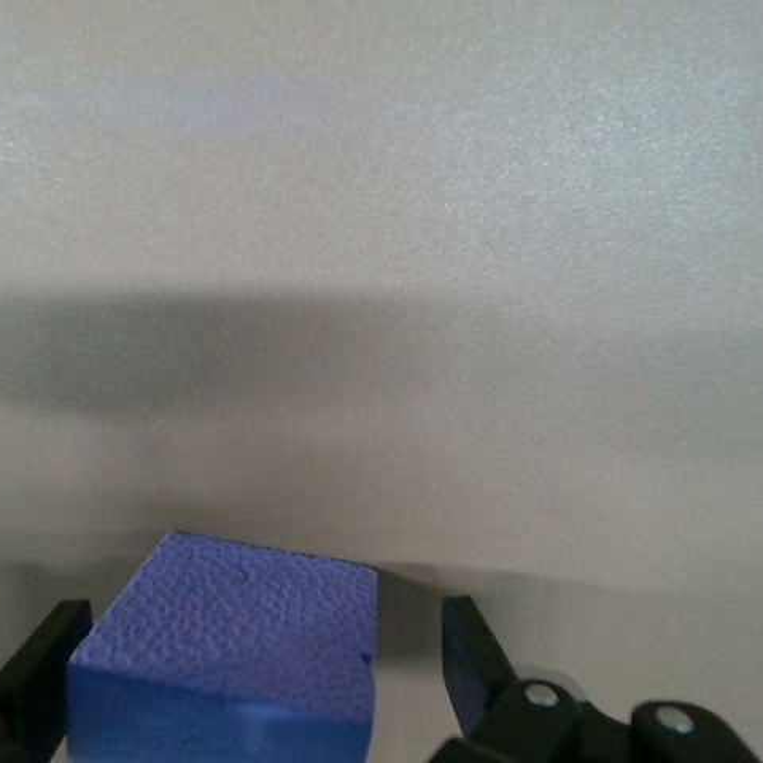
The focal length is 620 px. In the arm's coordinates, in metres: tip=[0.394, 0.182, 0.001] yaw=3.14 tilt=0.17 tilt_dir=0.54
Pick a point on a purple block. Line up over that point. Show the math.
Purple block: at (229, 655)
Spot straight below the gripper: (268, 607)
Gap right in the picture ≈ 0.000 m
Gap up in the picture ≈ 0.012 m, ignoring height (the point only appears below the landing spot because of the viewpoint)
Picture right, in the arm's axes = (cos(yaw), sin(yaw)) = (cos(3.14), sin(3.14)) = (-1.000, 0.002)
Picture up, in the arm's axes = (-sin(yaw), cos(yaw)) = (-0.002, -1.000)
Move = gap right × picture right + gap up × picture up = 0.000 × (-1.000, 0.002) + 0.012 × (-0.002, -1.000) = (0.000, -0.012) m
Target = tip + move = (0.394, 0.182) + (0.000, -0.012) = (0.394, 0.170) m
Length of the move = √(0.000² + (-0.012)²) = 0.012 m
Lined up already (within 0.02 m)? 0.012 < 0.02, so yes
